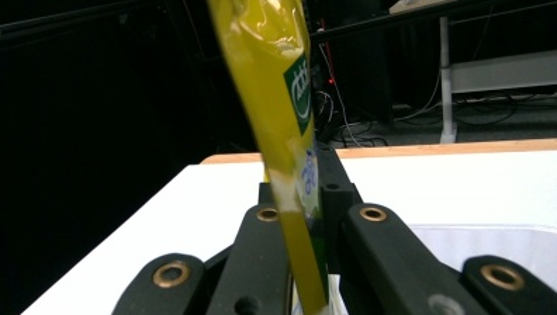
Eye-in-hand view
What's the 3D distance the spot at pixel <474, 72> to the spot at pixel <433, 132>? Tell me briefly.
Best guess: 36.0cm.
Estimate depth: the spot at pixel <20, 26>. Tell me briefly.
Looks like 87.9cm.
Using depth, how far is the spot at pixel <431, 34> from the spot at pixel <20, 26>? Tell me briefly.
Approximately 177.5cm.
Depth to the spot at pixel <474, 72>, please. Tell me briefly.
Looks like 142.8cm.
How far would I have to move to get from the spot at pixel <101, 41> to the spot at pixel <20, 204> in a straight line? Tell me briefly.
Just about 63.5cm.
